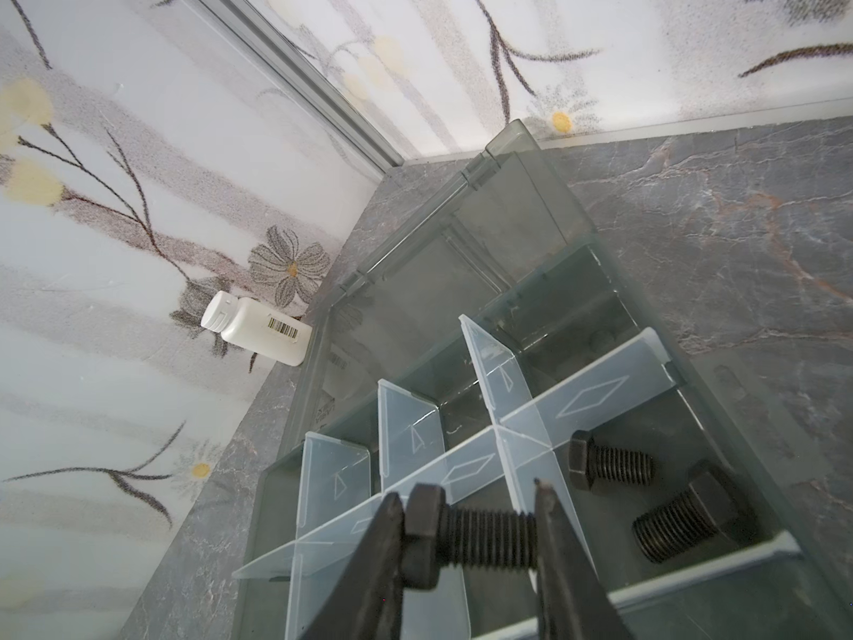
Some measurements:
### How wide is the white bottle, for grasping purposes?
4.9cm

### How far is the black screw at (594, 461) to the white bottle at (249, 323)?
37.0cm

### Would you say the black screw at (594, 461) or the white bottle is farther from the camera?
the white bottle

